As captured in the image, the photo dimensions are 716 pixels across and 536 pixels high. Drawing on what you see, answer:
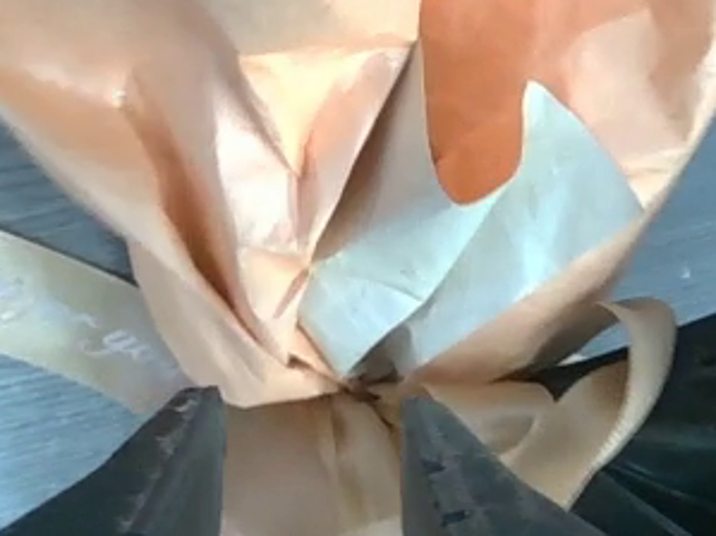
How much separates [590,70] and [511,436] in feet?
0.225

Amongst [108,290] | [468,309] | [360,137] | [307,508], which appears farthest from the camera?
[108,290]

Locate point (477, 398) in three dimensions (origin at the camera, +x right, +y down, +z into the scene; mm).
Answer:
(22, 25, 195)

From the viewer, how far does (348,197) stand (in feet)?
0.533

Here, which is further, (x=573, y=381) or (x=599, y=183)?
(x=573, y=381)

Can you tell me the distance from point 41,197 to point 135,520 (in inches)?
5.59

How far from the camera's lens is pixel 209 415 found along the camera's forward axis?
0.428 ft

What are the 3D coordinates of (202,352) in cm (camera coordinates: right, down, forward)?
(-2.8, 1.5, 18.6)

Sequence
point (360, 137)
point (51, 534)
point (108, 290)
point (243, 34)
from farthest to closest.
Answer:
point (108, 290)
point (360, 137)
point (243, 34)
point (51, 534)

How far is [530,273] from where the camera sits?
0.576 ft

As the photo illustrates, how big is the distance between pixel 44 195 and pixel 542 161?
0.111 metres

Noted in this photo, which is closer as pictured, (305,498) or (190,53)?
(190,53)

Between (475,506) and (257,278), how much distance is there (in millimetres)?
75

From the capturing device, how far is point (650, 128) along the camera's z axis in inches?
6.39

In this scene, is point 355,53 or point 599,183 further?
point 599,183

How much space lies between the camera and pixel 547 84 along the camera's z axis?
0.164 metres

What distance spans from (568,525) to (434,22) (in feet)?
0.341

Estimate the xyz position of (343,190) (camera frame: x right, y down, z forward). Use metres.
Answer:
(-0.002, -0.012, 0.162)

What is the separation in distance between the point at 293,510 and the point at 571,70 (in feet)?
0.334

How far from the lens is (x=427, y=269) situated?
6.65 inches

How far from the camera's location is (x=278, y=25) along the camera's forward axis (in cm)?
12.6

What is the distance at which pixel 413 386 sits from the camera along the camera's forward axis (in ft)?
0.651

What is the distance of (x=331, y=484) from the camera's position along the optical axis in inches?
8.09
